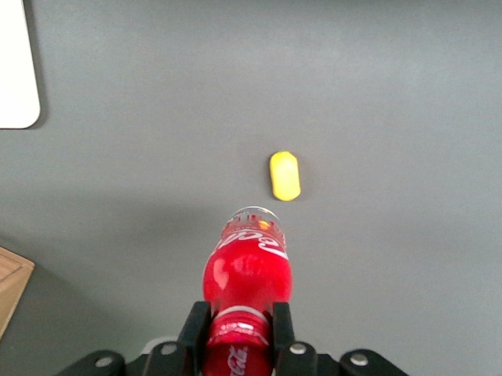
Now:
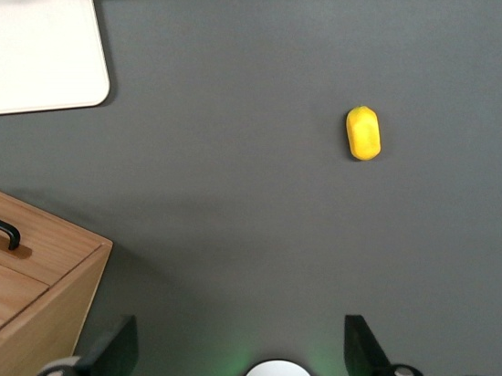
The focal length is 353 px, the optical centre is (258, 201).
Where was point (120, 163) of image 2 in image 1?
[46, 186]
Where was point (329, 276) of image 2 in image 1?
hidden
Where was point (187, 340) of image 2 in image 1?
hidden
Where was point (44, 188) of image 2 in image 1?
out of view
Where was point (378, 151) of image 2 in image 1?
[298, 193]
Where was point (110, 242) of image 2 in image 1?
[32, 263]
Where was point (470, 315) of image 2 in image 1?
[380, 347]
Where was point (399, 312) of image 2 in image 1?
[316, 342]
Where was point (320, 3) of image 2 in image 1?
[250, 53]
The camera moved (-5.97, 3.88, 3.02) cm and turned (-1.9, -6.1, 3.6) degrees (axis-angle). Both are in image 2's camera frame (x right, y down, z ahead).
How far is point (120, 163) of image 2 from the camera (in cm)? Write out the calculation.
Match in image 1: (46, 186)
Lens distortion: small
Without the rotation = (46, 186) rotated by (1.9, 6.1, -3.6) degrees = (93, 187)
Shift in x = 93 − 120 = -27 px
Pixels from centre = 93 − 258 = -165 px
Depth = (focal length × move right − pixels from centre × move ahead) ÷ shift = (353 × (-5.97) − (-165) × 3.02) ÷ (-27) = (-2107.41 − (-498.3)) ÷ (-27) = -1609.11 ÷ (-27) = 59.6 cm
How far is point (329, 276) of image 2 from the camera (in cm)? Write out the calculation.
Match in image 1: hidden, so can't triangulate
Depth ≈ 64.1 cm
